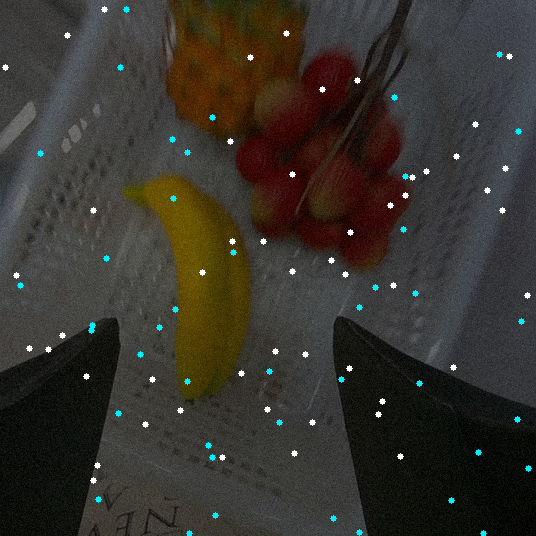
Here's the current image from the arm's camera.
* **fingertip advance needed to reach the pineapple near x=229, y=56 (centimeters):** 17.5
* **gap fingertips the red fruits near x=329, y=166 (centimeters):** 14.1
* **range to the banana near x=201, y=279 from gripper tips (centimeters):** 12.3
